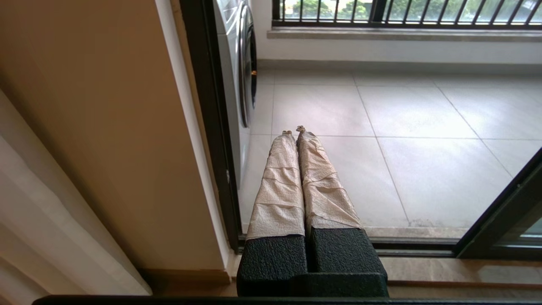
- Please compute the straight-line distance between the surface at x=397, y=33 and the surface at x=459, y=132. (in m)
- ~0.8m
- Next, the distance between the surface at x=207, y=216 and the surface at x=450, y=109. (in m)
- ~1.8m
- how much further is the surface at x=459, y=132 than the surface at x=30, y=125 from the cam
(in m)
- ~1.1m
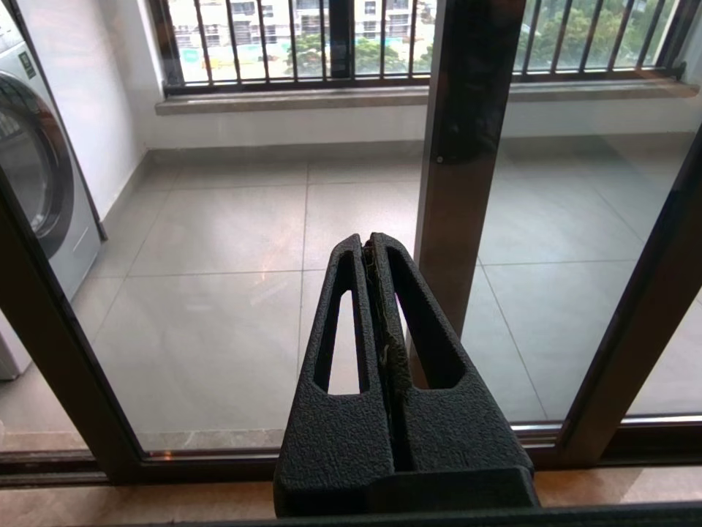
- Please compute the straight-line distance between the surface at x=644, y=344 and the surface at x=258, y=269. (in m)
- ~0.6m
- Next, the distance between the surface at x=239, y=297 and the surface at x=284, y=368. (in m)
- ~0.2m
